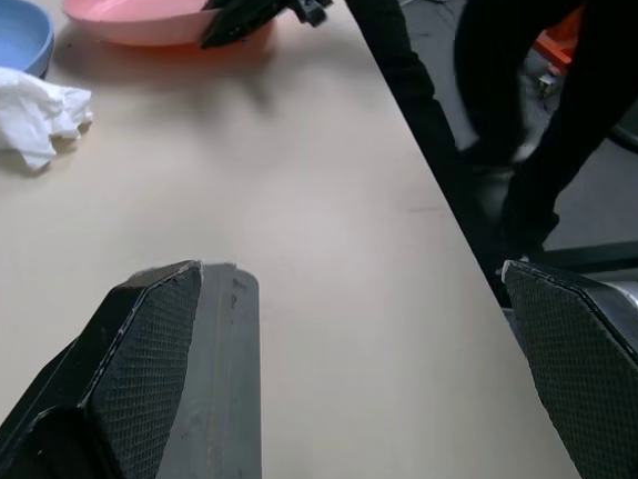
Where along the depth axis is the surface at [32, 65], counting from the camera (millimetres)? 318 millimetres or so.
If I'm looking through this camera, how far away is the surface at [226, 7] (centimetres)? About 30.1 centimetres.
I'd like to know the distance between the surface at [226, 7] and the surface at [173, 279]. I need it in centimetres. It's about 27.7 centimetres.
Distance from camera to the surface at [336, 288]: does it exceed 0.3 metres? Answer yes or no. No.
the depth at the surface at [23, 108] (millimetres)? I'd say 267 millimetres.
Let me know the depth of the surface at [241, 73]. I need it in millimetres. That's 347 millimetres.
